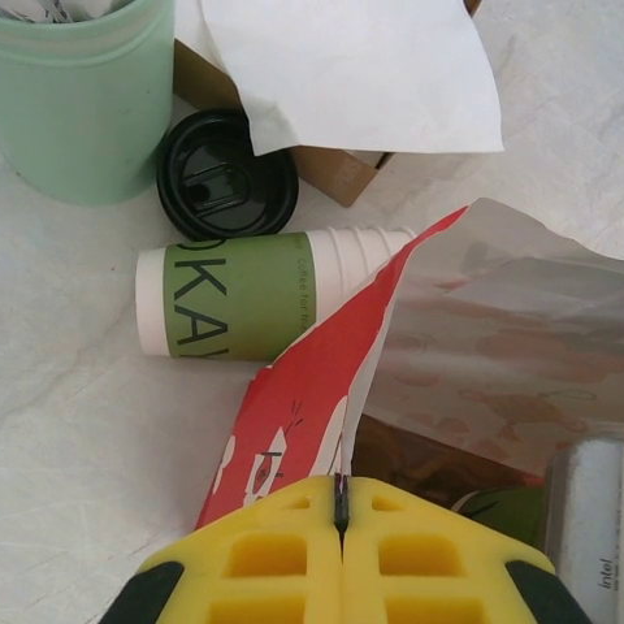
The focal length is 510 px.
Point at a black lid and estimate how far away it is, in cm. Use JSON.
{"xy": [221, 191], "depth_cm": 33.5}
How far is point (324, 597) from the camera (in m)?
0.057
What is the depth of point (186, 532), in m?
0.304
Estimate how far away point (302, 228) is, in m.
0.369
